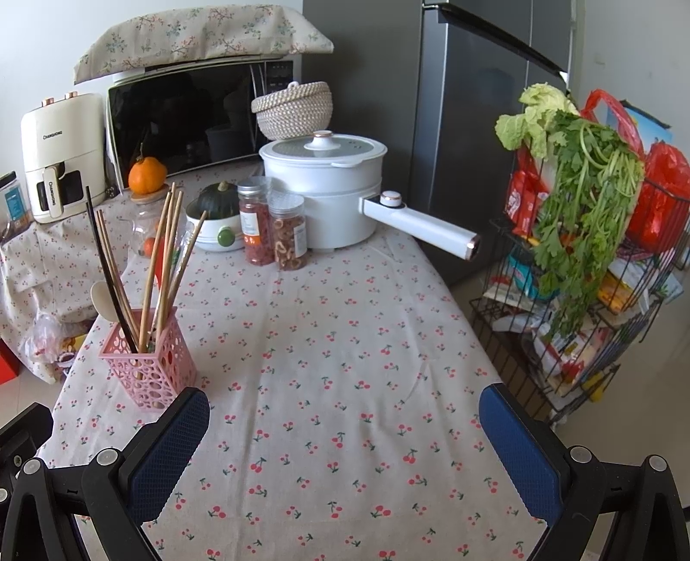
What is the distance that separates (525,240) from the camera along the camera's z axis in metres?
0.467

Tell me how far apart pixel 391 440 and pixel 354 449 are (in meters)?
0.040

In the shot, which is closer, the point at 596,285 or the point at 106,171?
the point at 596,285

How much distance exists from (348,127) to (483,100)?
39.0cm

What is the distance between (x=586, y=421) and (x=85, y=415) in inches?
40.79

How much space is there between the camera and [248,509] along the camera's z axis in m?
0.238

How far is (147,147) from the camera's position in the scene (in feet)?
1.852

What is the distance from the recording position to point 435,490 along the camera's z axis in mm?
254

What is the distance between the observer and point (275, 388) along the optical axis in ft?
1.183

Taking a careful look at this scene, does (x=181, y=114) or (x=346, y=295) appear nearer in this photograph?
(x=346, y=295)

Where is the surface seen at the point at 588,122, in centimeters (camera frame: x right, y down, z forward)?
(26.4, -18.4, 24.1)

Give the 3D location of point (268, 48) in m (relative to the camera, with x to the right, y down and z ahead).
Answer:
(-0.181, -0.553, 0.566)

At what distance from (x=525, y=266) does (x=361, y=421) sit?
14.55 inches

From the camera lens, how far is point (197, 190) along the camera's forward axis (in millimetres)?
724

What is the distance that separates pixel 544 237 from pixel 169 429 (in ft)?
1.229

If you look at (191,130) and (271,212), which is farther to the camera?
(191,130)

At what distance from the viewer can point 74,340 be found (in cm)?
60.6

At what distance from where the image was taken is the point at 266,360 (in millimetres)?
393

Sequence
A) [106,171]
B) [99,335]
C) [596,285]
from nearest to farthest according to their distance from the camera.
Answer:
[596,285], [99,335], [106,171]

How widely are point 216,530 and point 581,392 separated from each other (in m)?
0.606

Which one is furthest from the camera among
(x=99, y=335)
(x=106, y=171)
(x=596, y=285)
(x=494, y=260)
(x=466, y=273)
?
(x=494, y=260)

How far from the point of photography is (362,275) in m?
0.548

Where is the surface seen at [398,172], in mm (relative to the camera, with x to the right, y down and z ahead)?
(129, -298, 767)
